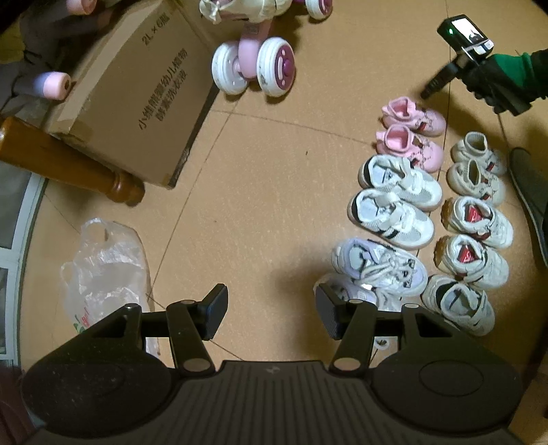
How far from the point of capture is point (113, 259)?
1.700 ft

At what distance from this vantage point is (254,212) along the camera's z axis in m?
0.506

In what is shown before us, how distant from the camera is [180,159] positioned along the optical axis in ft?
1.879

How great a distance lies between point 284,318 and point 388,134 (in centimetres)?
38.0

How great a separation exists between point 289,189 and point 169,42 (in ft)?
1.355

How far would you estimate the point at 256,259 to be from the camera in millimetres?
485

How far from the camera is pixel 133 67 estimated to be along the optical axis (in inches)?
14.09

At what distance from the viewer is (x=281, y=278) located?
0.463 metres

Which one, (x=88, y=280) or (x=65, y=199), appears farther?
(x=65, y=199)

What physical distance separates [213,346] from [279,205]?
31.5 cm

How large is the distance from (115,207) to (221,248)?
0.391 meters

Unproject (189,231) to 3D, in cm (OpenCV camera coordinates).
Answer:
(-18.1, 0.7, 54.5)

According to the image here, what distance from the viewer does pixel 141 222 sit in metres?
0.599

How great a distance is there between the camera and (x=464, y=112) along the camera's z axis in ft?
1.335

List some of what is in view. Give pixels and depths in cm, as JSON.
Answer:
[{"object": "floor", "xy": [260, 192], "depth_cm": 51.1}]

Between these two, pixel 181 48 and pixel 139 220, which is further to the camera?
pixel 139 220

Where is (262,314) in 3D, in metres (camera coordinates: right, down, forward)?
(-0.017, 0.161, 0.459)

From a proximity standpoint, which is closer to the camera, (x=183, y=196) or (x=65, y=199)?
(x=183, y=196)
